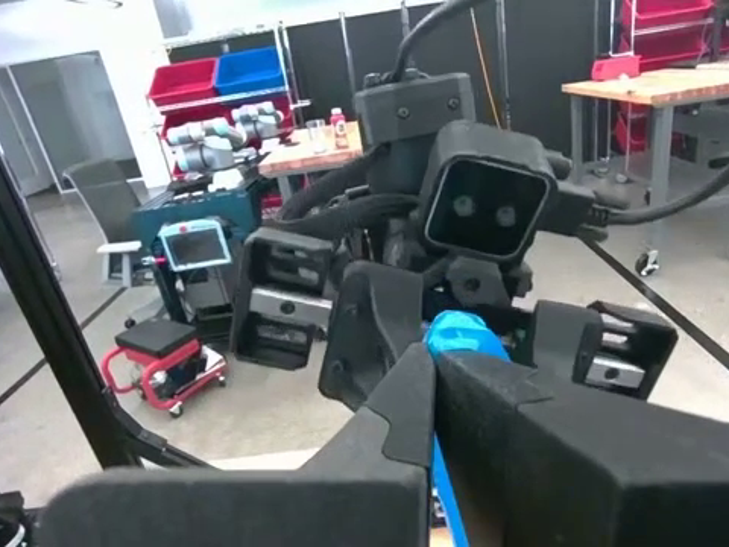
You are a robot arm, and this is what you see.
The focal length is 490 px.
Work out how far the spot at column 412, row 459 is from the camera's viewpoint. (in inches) 2.4 in from the camera.
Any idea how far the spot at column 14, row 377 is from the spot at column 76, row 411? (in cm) Around 283.8 cm, point to point.
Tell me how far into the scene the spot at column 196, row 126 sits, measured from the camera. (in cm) About 231.7 cm.
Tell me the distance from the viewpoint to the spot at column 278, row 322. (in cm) It's about 21.2 cm away.
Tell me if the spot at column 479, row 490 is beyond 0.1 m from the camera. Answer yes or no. No.
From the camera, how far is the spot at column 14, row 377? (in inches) Close to 112.4 in.
